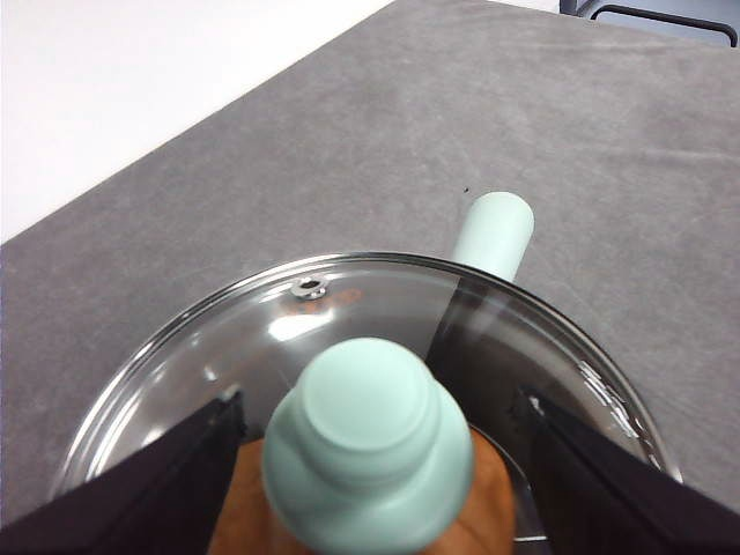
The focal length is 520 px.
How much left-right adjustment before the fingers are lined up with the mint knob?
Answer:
Maybe 0.1 inches to the left.
